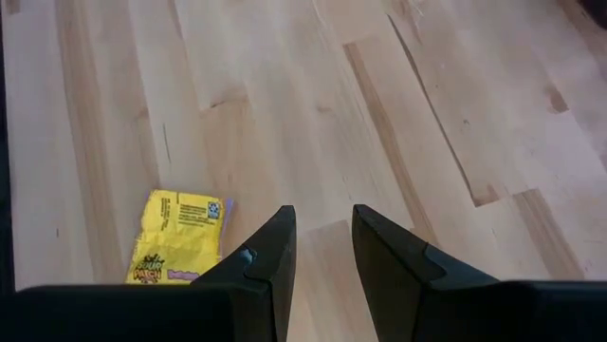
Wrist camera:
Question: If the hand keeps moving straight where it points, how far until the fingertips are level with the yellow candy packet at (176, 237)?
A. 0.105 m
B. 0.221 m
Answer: A. 0.105 m

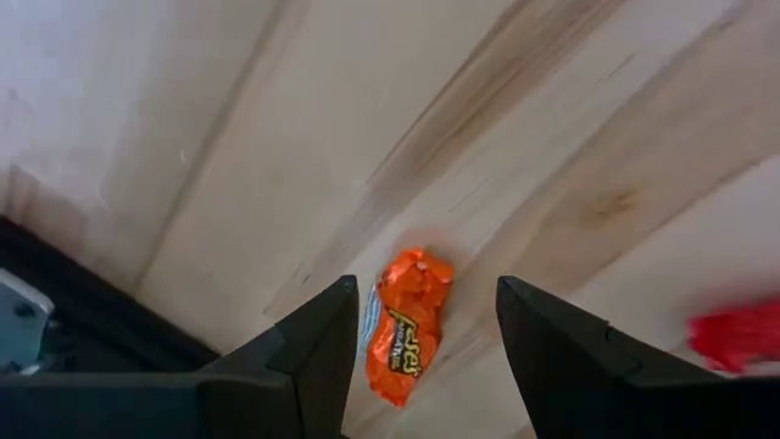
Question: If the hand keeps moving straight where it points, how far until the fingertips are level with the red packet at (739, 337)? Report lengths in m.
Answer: 0.014 m.

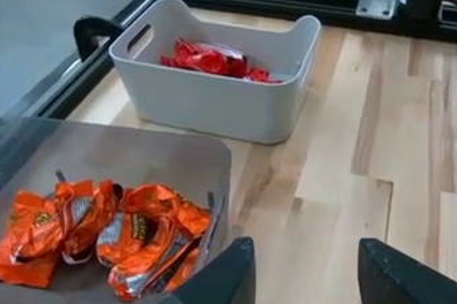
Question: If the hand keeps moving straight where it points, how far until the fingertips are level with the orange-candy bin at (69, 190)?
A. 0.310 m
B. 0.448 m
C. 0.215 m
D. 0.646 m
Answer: C. 0.215 m

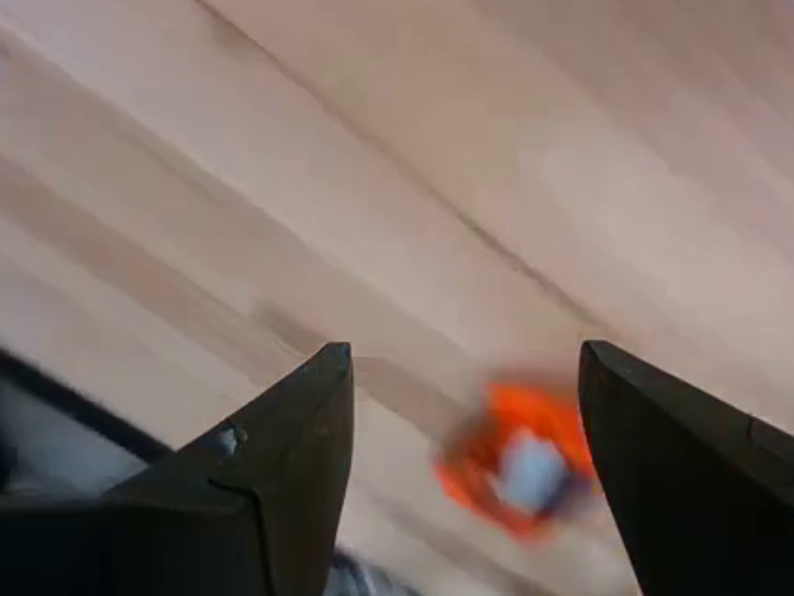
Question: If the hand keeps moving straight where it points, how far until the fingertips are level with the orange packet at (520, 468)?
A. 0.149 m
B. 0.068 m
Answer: B. 0.068 m

